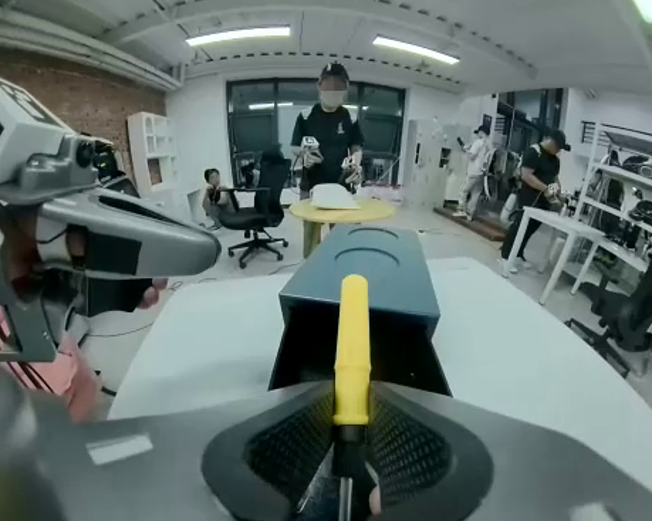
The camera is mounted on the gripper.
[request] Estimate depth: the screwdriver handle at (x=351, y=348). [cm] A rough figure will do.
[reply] I'd estimate 11 cm.
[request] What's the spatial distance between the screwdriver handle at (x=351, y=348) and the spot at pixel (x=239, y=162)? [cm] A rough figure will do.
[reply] Close to 504 cm.
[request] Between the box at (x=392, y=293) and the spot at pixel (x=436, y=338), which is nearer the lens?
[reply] The closer one is the box at (x=392, y=293).
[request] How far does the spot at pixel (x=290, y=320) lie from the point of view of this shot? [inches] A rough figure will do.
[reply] Looks like 7 in.
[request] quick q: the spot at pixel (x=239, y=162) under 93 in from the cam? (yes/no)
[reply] no
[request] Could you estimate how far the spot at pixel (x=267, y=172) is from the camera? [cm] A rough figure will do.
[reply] It's about 228 cm away.
